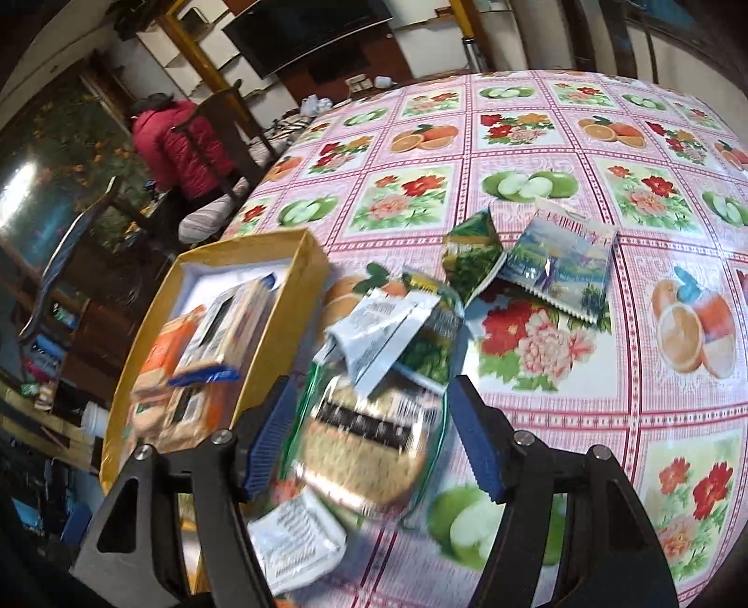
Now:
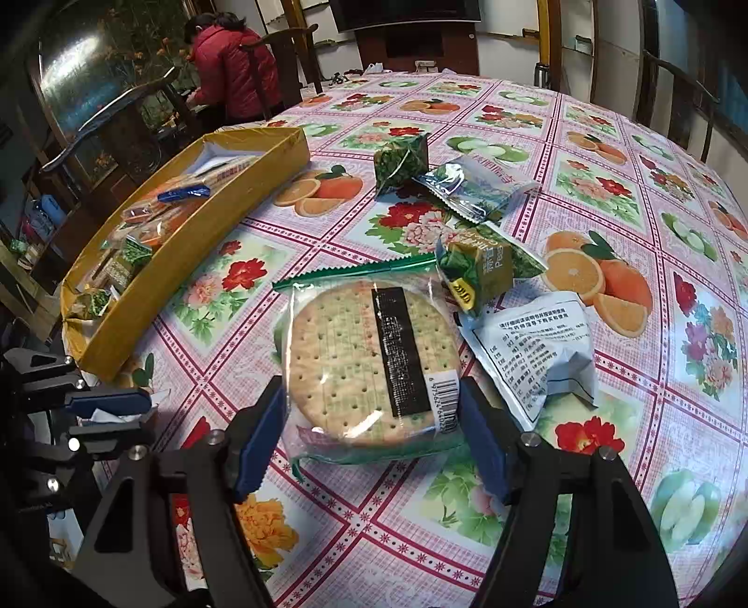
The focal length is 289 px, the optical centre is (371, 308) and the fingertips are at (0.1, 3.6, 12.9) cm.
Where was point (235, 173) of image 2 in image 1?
[254, 324]
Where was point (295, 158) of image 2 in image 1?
[314, 270]
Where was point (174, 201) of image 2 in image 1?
[192, 384]
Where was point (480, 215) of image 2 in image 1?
[595, 308]
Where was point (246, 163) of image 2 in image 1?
[259, 300]
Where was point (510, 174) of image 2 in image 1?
[592, 229]
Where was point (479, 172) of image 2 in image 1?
[563, 240]
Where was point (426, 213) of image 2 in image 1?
[530, 319]
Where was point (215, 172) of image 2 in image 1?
[229, 331]
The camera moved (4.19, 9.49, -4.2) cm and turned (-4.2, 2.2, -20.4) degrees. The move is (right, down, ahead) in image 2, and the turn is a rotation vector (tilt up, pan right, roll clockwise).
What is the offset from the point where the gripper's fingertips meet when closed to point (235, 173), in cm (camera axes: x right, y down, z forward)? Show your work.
Match in image 1: (254, 324)
Lens distortion: too large to triangulate
Depth: about 24.3 cm
Right of the camera: about -13.6 cm
Down from the camera: about -13.5 cm
Offset = (right, down, depth) - fingertips = (-13.6, -13.5, 24.3) - (0.1, 3.6, 12.9) = (-13.7, -17.1, 11.4) cm
Between the fingers? no
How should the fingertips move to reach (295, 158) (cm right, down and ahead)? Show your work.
Match in image 1: (314, 270)
Lens distortion: too large to triangulate
Depth: about 26.1 cm
Right of the camera: about -7.9 cm
Down from the camera: about -15.5 cm
Offset = (right, down, depth) - fingertips = (-7.9, -15.5, 26.1) - (0.1, 3.6, 12.9) = (-8.0, -19.1, 13.2) cm
Between the fingers? no
